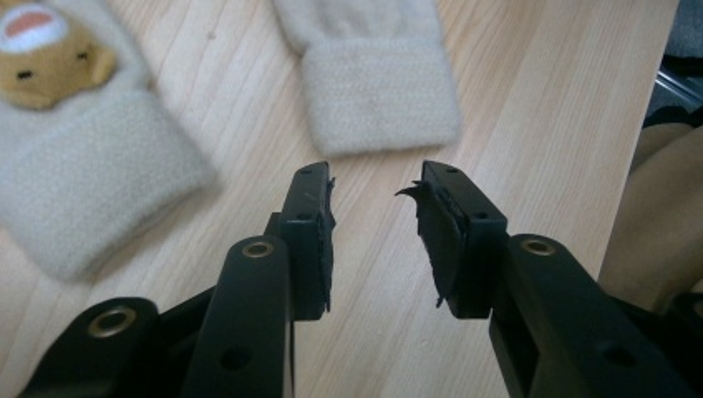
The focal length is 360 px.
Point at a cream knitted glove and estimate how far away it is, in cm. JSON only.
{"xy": [377, 72], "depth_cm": 17.4}
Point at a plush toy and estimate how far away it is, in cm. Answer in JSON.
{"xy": [57, 62], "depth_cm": 14.3}
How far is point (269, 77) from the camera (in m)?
0.181
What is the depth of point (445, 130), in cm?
18.3
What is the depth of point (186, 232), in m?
0.160
